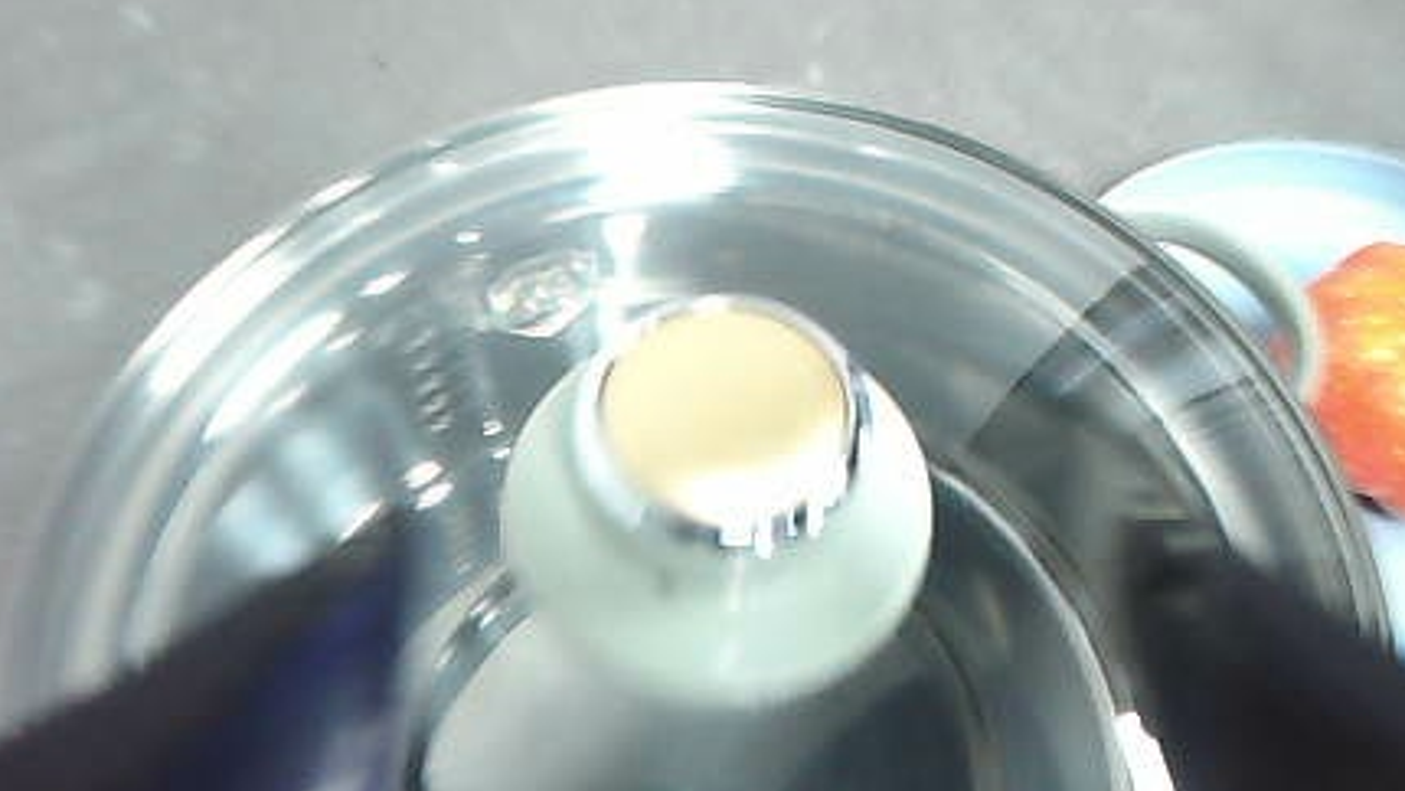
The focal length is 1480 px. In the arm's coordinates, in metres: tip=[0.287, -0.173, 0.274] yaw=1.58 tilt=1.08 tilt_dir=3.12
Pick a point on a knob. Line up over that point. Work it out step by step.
Knob: at (720, 491)
Where the gripper would land: below the image
Gap right in the image ≈ -0.004 m
Gap up in the image ≈ 0.046 m
Image right, in the arm's axes = (cos(yaw), sin(yaw)) = (cos(1.58), sin(1.58)) = (-0.009, 1.000)
Image up, in the arm's axes = (-sin(yaw), cos(yaw)) = (-1.000, -0.009)
Move = gap right × image right + gap up × image up = -0.004 × (-0.009, 1.000) + 0.046 × (-1.000, -0.009) = (-0.046, -0.004) m
Goal = tip + move = (0.287, -0.173) + (-0.046, -0.004) = (0.241, -0.177) m
Length of the move = √((-0.046)² + (-0.004)²) = 0.046 m
Lined up to begin with (within 0.02 m)? 0.046 ≥ 0.02, so no
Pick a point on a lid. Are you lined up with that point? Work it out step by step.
Lid: at (357, 446)
Where the gripper would land: below the image
Gap right in the image ≈ -0.082 m
Gap up in the image ≈ 0.113 m
Image right, in the arm's axes = (cos(yaw), sin(yaw)) = (cos(1.58), sin(1.58)) = (-0.009, 1.000)
Image up, in the arm's axes = (-sin(yaw), cos(yaw)) = (-1.000, -0.009)
Move = gap right × image right + gap up × image up = -0.082 × (-0.009, 1.000) + 0.113 × (-1.000, -0.009) = (-0.112, -0.083) m
Goal = tip + move = (0.287, -0.173) + (-0.112, -0.083) = (0.175, -0.256) m
Length of the move = √((-0.112)² + (-0.083)²) = 0.139 m
Lined up (within 0.02 m)? 0.139 ≥ 0.02, so no
